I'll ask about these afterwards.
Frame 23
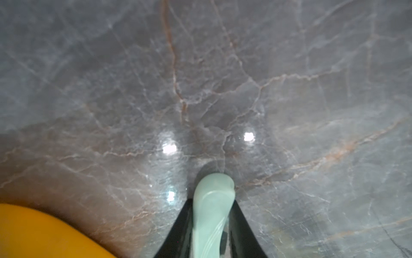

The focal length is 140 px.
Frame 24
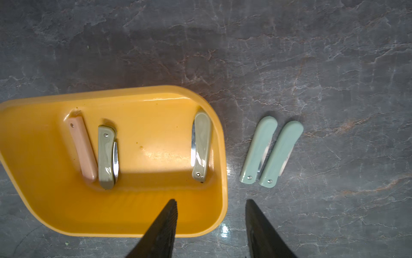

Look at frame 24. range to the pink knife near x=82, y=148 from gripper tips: 22.0 cm
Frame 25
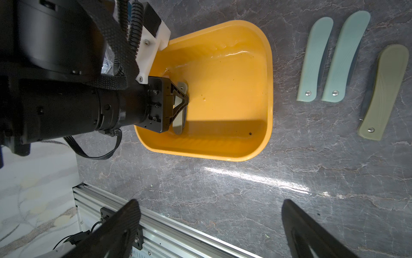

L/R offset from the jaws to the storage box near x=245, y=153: 4.7 cm right
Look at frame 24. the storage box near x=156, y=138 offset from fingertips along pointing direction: 11.5 cm
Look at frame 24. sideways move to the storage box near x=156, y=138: 7.7 cm left
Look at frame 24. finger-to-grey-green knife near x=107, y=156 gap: 19.1 cm
